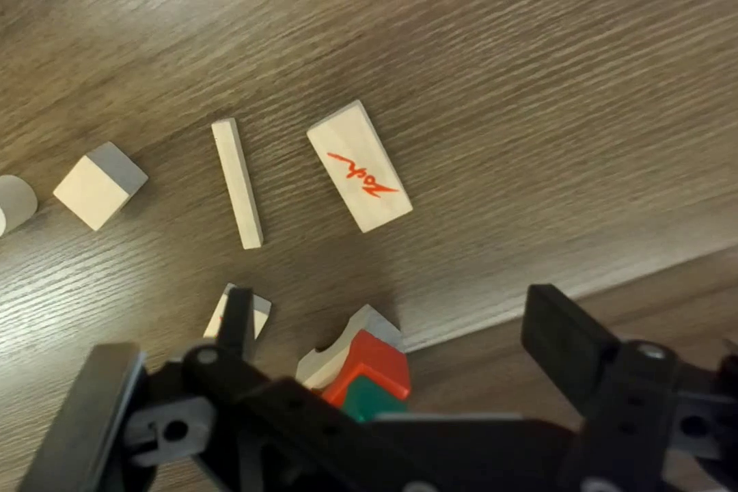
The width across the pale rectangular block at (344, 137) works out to 2.8 cm.
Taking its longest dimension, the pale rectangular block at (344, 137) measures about 5.9 cm.
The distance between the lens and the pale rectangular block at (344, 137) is 23.6 cm.
